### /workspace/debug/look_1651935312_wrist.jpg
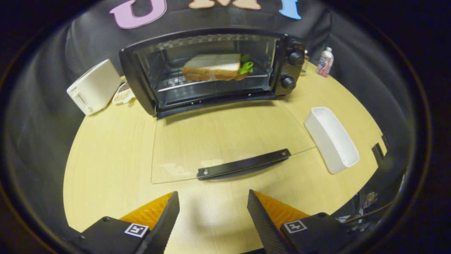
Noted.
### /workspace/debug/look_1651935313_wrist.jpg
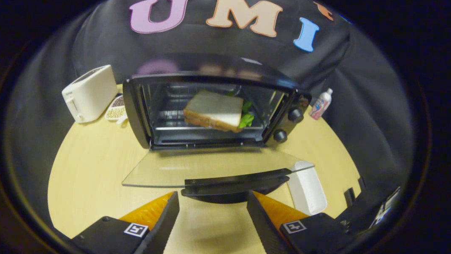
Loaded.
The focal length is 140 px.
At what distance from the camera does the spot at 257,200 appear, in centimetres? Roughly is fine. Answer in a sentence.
The spot at 257,200 sits about 12cm away.
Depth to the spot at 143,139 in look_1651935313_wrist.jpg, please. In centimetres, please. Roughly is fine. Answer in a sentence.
That's 24cm.
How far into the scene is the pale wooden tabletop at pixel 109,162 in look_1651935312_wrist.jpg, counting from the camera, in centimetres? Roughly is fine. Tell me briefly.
Roughly 23cm from the viewpoint.
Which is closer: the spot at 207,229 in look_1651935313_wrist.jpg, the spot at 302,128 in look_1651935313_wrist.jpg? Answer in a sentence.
It looks like the spot at 207,229 in look_1651935313_wrist.jpg is nearer.
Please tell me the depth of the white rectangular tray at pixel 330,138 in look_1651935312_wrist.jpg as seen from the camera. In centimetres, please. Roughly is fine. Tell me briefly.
Around 20cm.
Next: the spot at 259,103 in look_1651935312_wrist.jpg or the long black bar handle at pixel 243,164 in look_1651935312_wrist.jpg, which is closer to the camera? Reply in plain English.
The long black bar handle at pixel 243,164 in look_1651935312_wrist.jpg, by the look of it.
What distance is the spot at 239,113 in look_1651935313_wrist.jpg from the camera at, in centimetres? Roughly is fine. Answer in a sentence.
The camera is 27cm from the spot at 239,113 in look_1651935313_wrist.jpg.
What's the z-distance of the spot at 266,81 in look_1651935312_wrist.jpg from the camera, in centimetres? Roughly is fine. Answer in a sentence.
The depth is 30cm.
